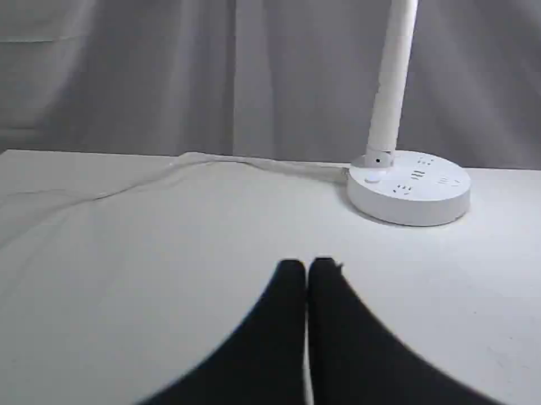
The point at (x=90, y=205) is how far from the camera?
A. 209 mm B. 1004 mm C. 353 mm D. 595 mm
D
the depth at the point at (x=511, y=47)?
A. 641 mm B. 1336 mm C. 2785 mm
B
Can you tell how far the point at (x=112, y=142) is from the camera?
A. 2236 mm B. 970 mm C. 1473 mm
C
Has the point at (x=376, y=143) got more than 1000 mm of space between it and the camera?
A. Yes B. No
B
